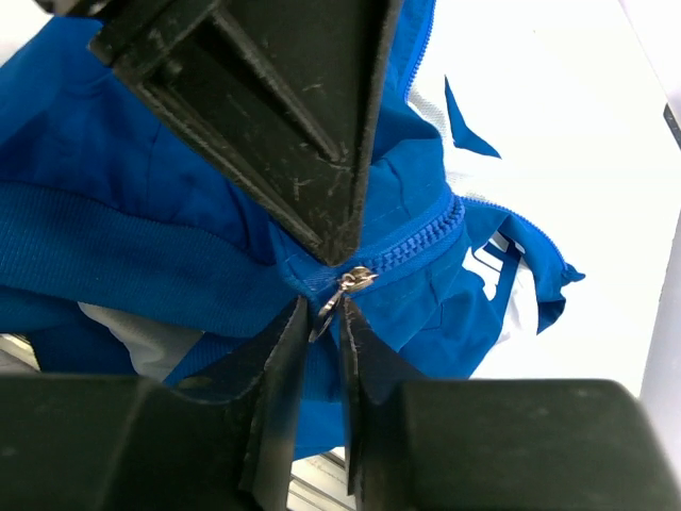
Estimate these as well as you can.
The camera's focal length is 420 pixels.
Let me know the depth of the metal rail at column 319, row 484. Give it in metres. Reply in plain English.

As far as I can tell, the metal rail at column 319, row 484 is 0.27 m from the camera.

